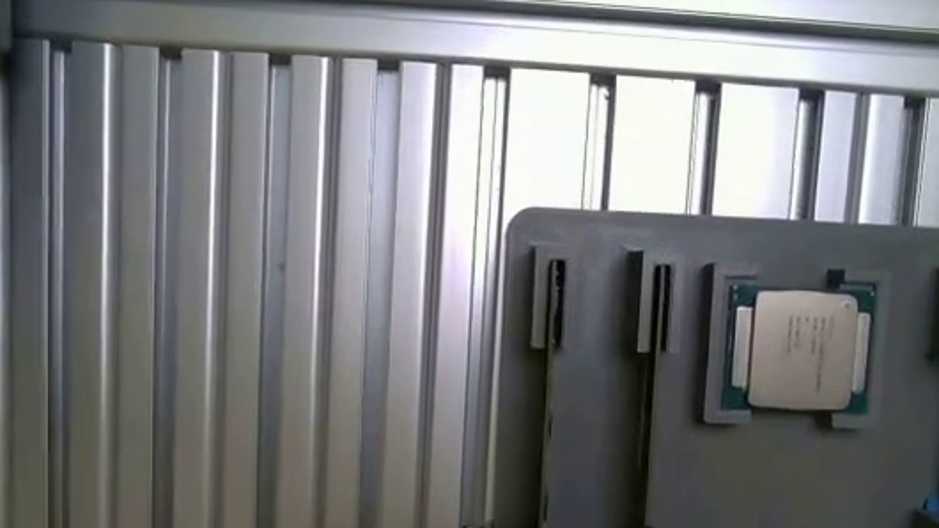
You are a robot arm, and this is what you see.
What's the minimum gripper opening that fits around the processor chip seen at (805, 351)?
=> 3.9 centimeters
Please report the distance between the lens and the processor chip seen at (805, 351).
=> 24.8 centimeters
